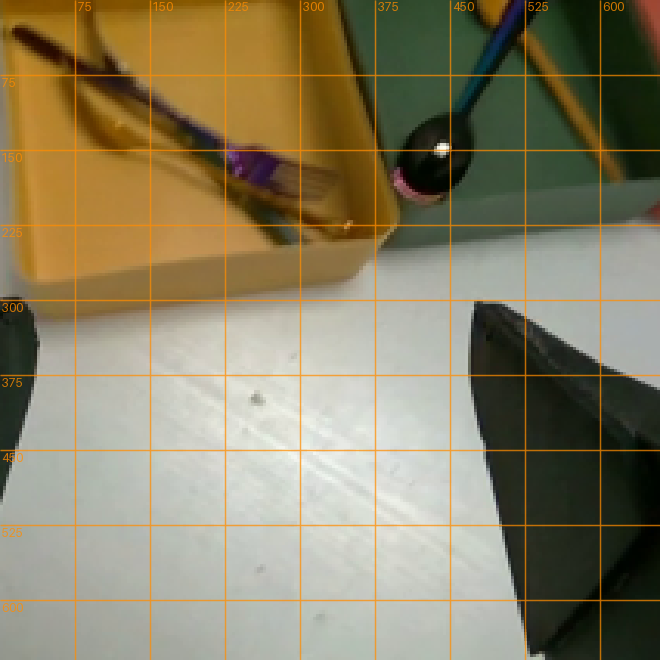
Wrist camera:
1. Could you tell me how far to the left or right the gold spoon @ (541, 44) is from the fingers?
right 17.9 cm
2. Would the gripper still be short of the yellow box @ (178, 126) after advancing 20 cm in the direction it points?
yep
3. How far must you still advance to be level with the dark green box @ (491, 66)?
31.6 cm
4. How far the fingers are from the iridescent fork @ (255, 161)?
28.4 cm
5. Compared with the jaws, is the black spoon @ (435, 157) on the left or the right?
right
